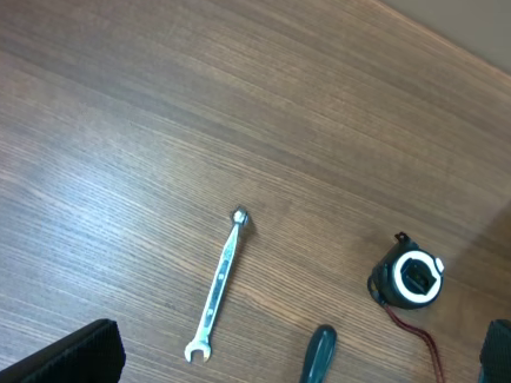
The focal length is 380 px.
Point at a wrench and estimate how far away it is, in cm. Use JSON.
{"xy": [199, 344], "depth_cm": 30.4}
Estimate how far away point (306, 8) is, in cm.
42.8
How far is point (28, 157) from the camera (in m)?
0.316
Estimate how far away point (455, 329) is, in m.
0.363
